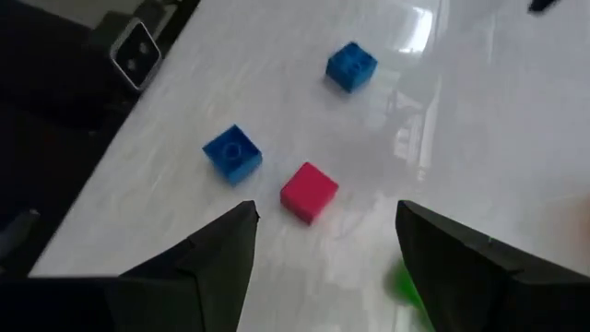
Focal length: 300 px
The displacement taking the blue block near 351,65 to the red cube near 308,192, expressed in the camera's left/right, up/down and forward/back, is 4.0 cm to the left, 10.4 cm down and 5.3 cm back.
The blue block near 351,65 sits, compared with the blue cube near 234,155, to the right in the photo.
The way the blue block near 351,65 must go, vertically in the frame, to land at the blue cube near 234,155 is down.
